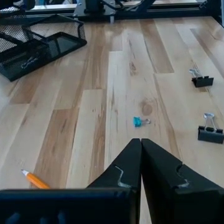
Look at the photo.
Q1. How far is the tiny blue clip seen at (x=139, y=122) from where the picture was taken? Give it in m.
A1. 0.300 metres

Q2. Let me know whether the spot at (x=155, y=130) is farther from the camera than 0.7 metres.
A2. no

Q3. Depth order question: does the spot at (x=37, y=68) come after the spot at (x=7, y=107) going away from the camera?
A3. yes

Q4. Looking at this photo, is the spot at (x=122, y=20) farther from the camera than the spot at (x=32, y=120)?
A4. yes

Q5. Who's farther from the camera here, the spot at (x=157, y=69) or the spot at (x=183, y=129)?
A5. the spot at (x=157, y=69)

